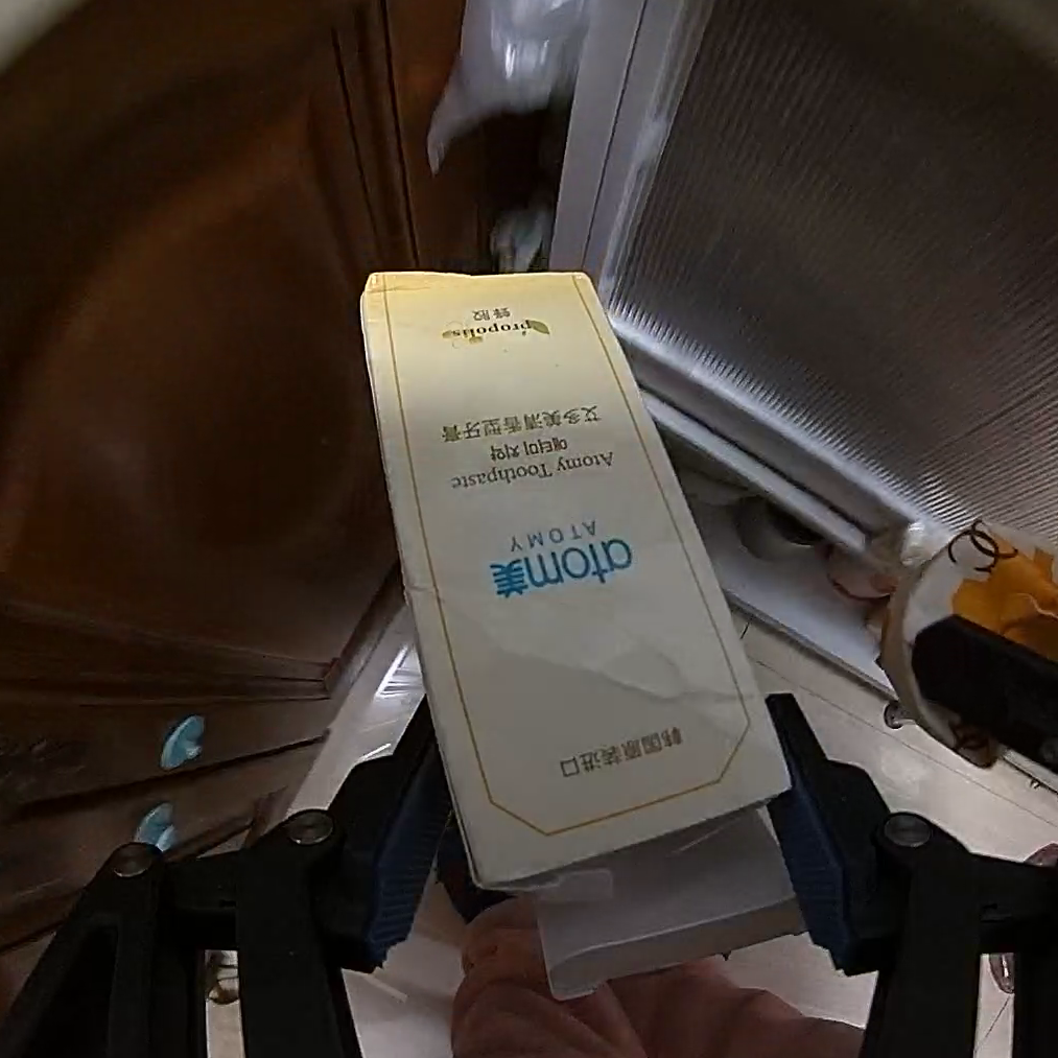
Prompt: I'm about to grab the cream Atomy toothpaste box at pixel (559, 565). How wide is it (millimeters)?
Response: 45

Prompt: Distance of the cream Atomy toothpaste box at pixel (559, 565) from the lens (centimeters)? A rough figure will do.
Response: 10

